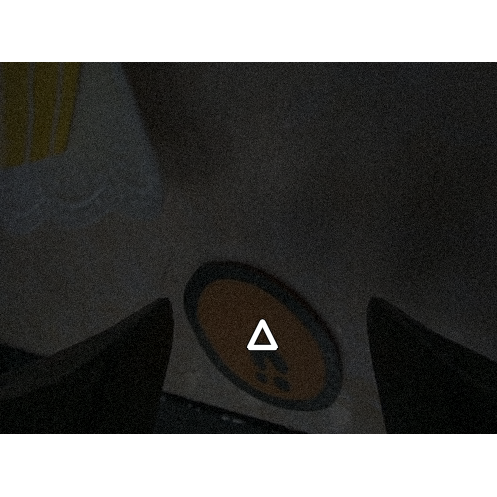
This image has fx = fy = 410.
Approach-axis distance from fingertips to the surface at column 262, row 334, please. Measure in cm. approximately 1.7cm
